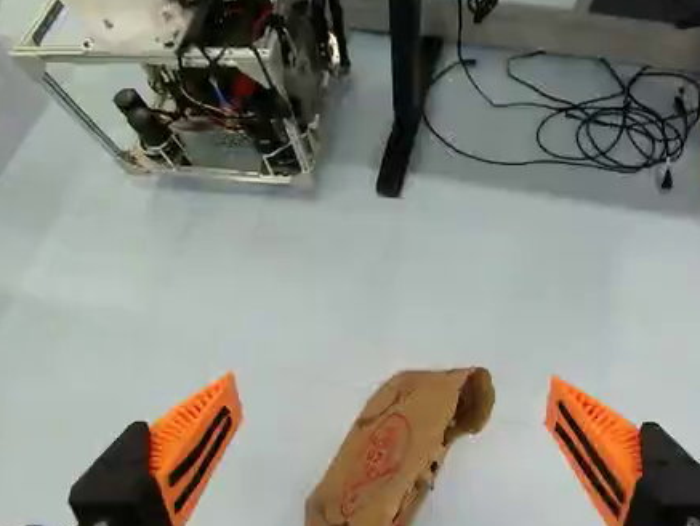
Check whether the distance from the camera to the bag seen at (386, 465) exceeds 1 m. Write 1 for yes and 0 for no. 0
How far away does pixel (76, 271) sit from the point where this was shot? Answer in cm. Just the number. 106.7
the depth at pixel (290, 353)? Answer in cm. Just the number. 88.3
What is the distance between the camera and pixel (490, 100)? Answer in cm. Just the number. 115.1
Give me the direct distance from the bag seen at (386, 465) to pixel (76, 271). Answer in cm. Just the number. 96.3
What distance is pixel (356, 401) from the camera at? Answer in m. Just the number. 0.814
